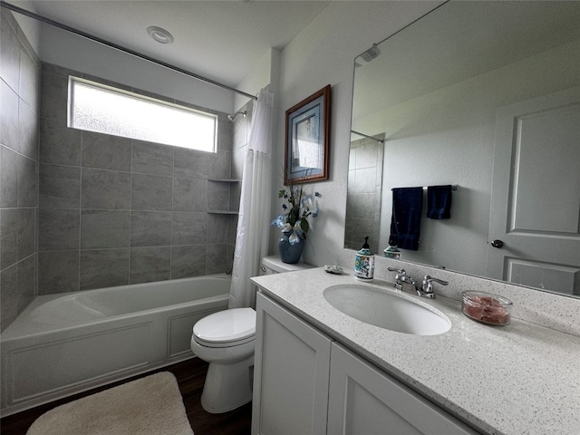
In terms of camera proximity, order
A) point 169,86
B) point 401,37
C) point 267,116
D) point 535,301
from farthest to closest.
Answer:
point 169,86 → point 267,116 → point 401,37 → point 535,301

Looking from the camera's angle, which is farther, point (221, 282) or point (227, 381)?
point (221, 282)

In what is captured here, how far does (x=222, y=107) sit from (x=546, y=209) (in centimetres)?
269

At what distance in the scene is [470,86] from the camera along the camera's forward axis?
2.96 ft

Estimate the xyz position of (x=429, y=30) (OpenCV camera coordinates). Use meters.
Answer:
(0.63, -0.84, 1.03)

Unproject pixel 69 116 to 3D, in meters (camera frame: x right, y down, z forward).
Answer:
(-1.80, -0.82, 1.87)

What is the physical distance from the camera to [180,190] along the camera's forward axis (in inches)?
92.1

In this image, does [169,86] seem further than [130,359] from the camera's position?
Yes

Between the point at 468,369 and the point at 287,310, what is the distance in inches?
21.4

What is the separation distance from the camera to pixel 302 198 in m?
1.69

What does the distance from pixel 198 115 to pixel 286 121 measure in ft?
3.93

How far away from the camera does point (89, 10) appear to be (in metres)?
1.59

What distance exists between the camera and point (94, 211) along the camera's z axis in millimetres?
1974

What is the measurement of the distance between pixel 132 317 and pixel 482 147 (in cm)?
216

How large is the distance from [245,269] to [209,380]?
2.36ft

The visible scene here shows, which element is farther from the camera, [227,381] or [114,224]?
[114,224]

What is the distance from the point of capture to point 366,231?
4.17 ft

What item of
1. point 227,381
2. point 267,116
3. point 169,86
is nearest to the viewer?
point 227,381

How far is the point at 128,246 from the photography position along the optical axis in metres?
2.12

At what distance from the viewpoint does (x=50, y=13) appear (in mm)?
1636

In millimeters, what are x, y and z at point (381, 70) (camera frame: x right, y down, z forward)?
(487, -787, 1224)

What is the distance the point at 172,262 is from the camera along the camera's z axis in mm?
2338

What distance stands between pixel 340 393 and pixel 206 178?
2.31 m
